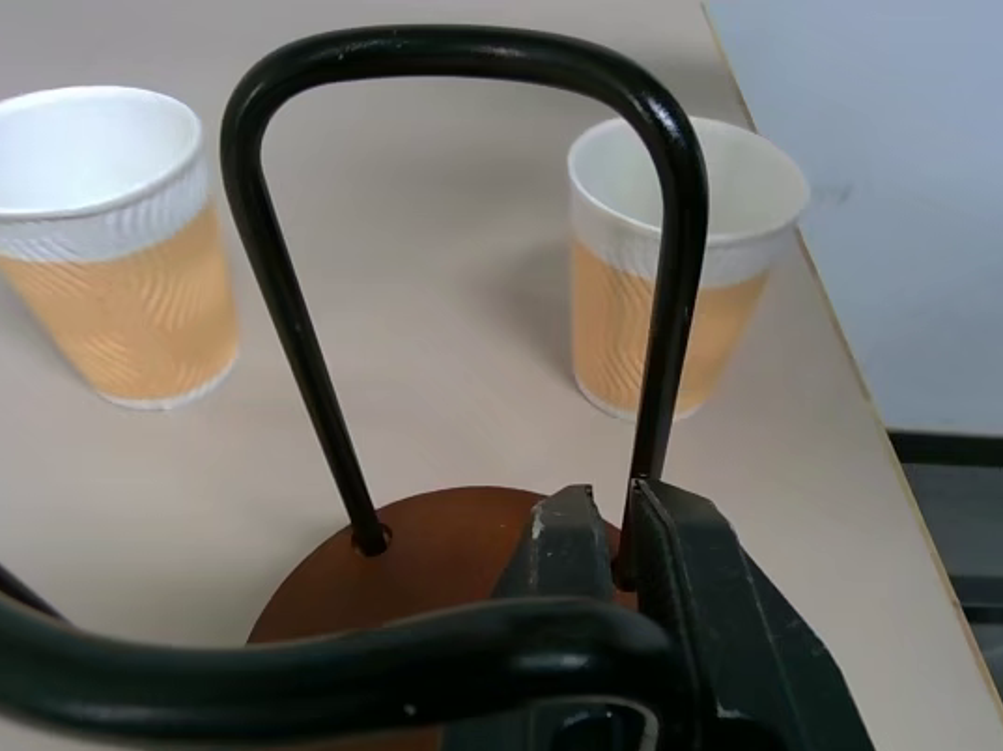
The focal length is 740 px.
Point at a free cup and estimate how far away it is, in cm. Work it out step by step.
Pixel: (79, 185)
Edges: (54, 91), (111, 398)
Span in the image = sqrt((111 - 54)^2 + (398 - 91)^2) = 312 px
Real span: about 9.7 cm
Depth = focal length * real span / span in the image = 740 * 9.7 / 312 = 23.0 cm
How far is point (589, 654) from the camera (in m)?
0.06
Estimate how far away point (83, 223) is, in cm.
19.4
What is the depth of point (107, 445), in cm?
25.3
